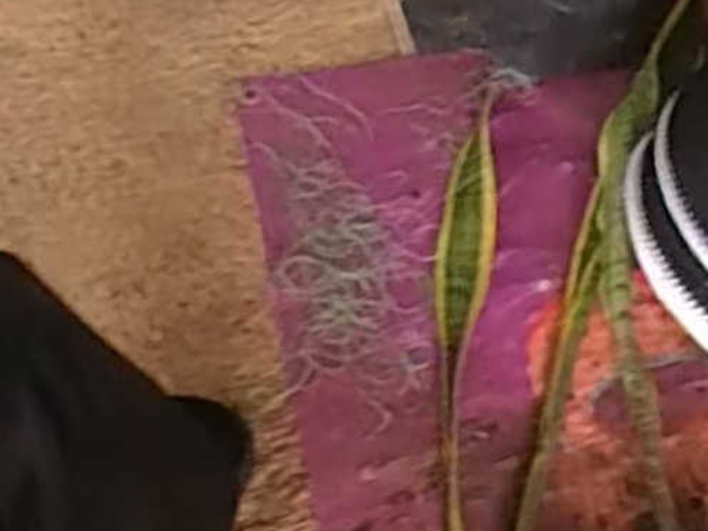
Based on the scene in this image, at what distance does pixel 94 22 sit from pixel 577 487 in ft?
1.728

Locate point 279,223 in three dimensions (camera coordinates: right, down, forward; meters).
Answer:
(-0.057, -0.032, 0.829)

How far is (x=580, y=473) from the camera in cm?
77.2

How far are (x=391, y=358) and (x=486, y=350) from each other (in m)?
0.070

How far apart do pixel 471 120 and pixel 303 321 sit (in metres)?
0.215

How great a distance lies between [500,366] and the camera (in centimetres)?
80.2

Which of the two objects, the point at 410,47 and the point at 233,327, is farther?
the point at 410,47

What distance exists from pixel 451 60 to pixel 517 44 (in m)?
0.057

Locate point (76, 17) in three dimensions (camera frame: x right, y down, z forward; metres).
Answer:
(-0.227, -0.202, 0.896)

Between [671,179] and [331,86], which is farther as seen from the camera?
[331,86]

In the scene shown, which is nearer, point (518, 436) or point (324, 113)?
point (518, 436)

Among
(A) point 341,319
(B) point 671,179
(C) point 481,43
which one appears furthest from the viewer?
(C) point 481,43

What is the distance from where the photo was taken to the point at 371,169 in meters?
0.850

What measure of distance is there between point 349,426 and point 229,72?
0.307 metres

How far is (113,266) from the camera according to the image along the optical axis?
2.654 ft

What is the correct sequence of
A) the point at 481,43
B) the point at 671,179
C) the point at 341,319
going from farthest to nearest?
the point at 481,43
the point at 341,319
the point at 671,179

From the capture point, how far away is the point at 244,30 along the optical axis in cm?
90.0

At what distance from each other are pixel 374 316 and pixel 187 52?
0.896 ft

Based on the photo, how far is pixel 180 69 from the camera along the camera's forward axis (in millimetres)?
888

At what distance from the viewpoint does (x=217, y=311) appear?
0.802 meters

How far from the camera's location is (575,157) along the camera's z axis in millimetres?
874

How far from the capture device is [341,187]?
84.2 cm

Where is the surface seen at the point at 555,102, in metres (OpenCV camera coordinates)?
(0.162, -0.131, 0.885)
